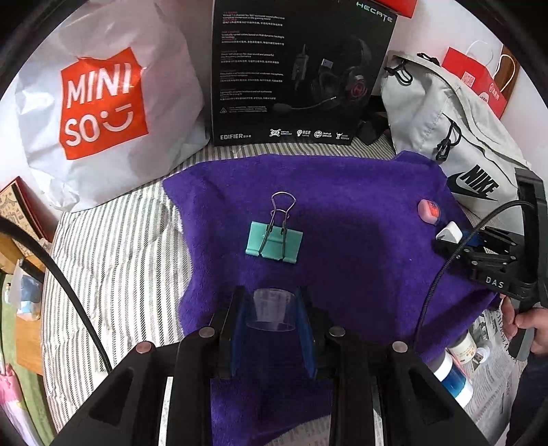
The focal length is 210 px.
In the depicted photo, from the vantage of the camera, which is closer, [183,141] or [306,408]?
[306,408]

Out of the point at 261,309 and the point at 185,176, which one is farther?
the point at 185,176

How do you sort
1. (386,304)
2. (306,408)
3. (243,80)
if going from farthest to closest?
(243,80) → (386,304) → (306,408)

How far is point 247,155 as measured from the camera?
250mm

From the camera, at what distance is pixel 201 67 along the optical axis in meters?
0.157

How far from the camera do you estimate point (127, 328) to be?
0.129 m

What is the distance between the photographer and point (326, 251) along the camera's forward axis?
0.180 m

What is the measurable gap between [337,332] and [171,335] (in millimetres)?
123

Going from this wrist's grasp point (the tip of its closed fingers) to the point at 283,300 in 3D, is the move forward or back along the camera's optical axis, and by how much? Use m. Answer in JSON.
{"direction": "back", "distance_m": 0.019}

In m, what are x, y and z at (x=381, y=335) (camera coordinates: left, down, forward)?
(-0.091, 0.080, 0.142)

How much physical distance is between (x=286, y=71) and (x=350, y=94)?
0.307 feet

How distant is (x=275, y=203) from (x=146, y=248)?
0.130m

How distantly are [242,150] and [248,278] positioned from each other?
174mm

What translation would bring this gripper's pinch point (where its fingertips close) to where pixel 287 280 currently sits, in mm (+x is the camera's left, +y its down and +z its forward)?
(-13, -1, 31)

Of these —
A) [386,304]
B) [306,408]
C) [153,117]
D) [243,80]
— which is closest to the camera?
[306,408]

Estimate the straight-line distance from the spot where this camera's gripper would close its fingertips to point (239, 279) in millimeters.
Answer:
34

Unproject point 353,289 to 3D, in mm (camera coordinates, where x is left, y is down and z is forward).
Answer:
(-70, 43, 163)

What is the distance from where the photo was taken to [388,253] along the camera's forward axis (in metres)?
0.186

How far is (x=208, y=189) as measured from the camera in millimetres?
167

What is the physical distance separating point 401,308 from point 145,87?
27.3 centimetres

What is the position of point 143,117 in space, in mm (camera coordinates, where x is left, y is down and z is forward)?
(100, -95, 124)

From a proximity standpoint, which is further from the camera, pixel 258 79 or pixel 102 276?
pixel 258 79

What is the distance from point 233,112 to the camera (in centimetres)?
21.4

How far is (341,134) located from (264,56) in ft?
0.535

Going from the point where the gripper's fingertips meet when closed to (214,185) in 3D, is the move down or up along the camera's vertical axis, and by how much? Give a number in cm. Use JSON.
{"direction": "up", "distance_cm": 8.1}

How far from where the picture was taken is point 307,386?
118 millimetres

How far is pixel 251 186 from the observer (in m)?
0.191
